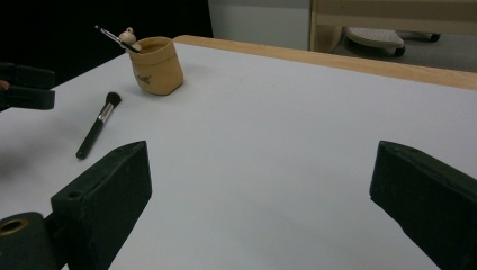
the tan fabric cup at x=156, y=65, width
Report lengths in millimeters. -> about 77mm
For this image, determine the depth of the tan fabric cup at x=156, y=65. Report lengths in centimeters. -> about 38.5cm
